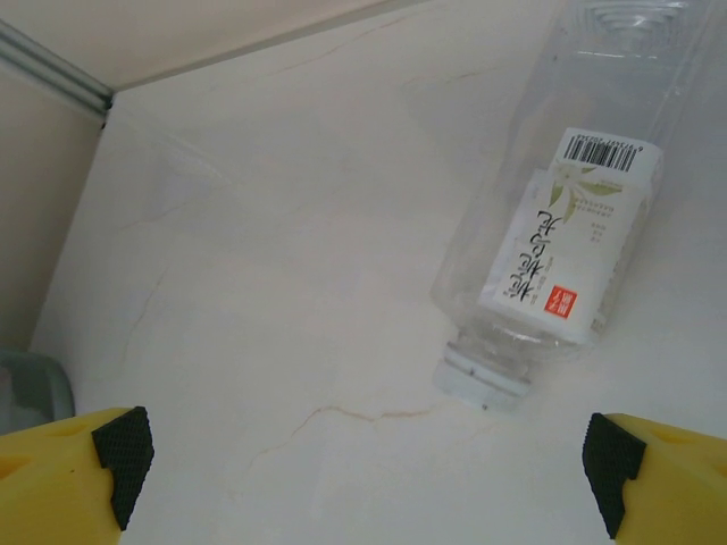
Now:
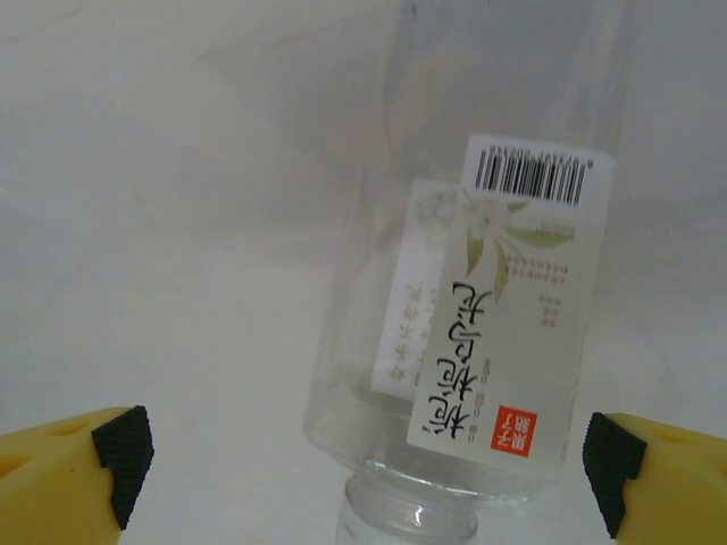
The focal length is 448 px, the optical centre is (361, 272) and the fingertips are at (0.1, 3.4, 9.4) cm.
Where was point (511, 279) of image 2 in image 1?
[576, 212]
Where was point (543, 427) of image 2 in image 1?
[580, 302]
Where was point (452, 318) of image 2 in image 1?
[534, 231]
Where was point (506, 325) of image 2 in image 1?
[567, 238]
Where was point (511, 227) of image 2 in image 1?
[581, 181]
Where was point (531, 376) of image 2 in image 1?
[577, 270]
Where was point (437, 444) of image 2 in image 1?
[510, 303]
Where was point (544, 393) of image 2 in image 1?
[584, 281]
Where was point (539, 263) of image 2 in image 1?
[595, 204]
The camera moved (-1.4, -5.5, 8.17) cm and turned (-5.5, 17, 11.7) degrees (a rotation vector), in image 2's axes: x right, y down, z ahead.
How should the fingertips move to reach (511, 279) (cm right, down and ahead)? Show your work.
Same point in image 1: (576, 212)
Lens distortion: small
Without the rotation = (576, 212) rotated by (5.5, -17, -11.7) degrees = (413, 148)
Parallax in y = 148 - 279 = -131 px
Pixels from centre = 148 - 272 = -124 px
Depth = (focal length * move down - pixels from centre * move ahead) / parallax = (448 * (-5.5) - (-124) * 8.17) / (-131) = (-2464 - (-1013.08)) / (-131) = -1450.92 / (-131) = 11.1 cm
Right of the camera = (x - centre x) * depth / focal length = (511 - 361) * 11.1 / 448 = 3.7 cm
Down from the camera = (y - centre y) * depth / focal length = (279 - 272) * 11.1 / 448 = 0.2 cm
Offset = (right, down, depth) - fingertips = (3.7, 0.2, 11.1) - (0.1, 3.4, 9.4) = (3.6, -3.2, 1.7) cm
Between the fingers? no
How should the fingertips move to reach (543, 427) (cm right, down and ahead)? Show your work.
Same point in image 1: (580, 302)
Lens distortion: small
Without the rotation = (580, 302) rotated by (5.5, -17, -11.7) degrees = (431, 230)
Parallax in y = 230 - 427 = -197 px
Pixels from centre = 230 - 272 = -42 px
Depth = (focal length * move down - pixels from centre * move ahead) / parallax = (448 * (-5.5) - (-42) * 8.17) / (-197) = (-2464 - (-343.14)) / (-197) = -2120.86 / (-197) = 10.8 cm
Right of the camera = (x - centre x) * depth / focal length = (543 - 361) * 10.8 / 448 = 4.4 cm
Down from the camera = (y - centre y) * depth / focal length = (427 - 272) * 10.8 / 448 = 3.7 cm
Offset = (right, down, depth) - fingertips = (4.4, 3.7, 10.8) - (0.1, 3.4, 9.4) = (4.3, 0.3, 1.4) cm
Between the fingers? maybe
